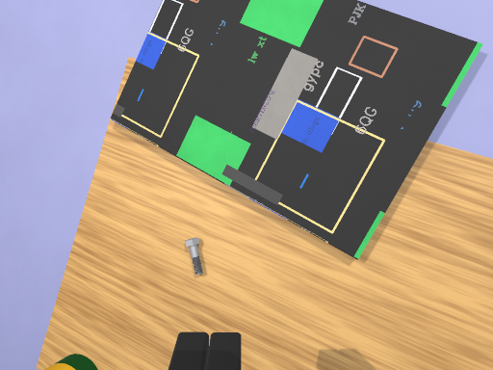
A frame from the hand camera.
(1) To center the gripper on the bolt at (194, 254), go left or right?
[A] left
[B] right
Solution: A
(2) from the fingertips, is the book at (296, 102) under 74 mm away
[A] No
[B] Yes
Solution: A
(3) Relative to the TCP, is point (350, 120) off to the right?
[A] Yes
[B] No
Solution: A
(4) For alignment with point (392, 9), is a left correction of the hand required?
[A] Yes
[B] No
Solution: B
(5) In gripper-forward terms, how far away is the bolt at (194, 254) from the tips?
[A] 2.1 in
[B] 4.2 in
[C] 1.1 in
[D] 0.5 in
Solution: B
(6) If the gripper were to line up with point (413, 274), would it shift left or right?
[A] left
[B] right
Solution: B
